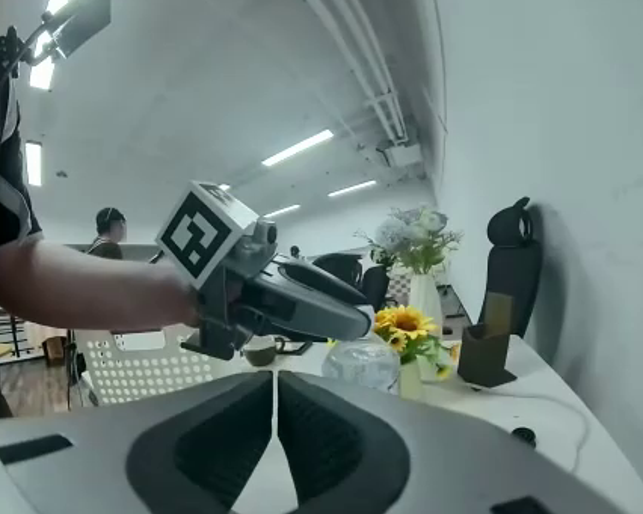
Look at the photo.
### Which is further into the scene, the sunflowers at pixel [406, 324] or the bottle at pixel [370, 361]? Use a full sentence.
Of the pair the sunflowers at pixel [406, 324] and the bottle at pixel [370, 361], the one farther out is the sunflowers.

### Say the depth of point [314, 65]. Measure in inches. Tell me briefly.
Point [314, 65] lies at roughly 96.6 inches from the camera.

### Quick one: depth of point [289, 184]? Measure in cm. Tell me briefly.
The camera sees point [289, 184] at a depth of 601.9 centimeters.

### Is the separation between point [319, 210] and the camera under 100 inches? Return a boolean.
False

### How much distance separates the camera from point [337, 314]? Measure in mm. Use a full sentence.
In this image, the depth of point [337, 314] is roughly 181 millimeters.

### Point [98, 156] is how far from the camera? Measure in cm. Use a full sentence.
Relative to the camera, point [98, 156] sits at a depth of 278.5 centimeters.

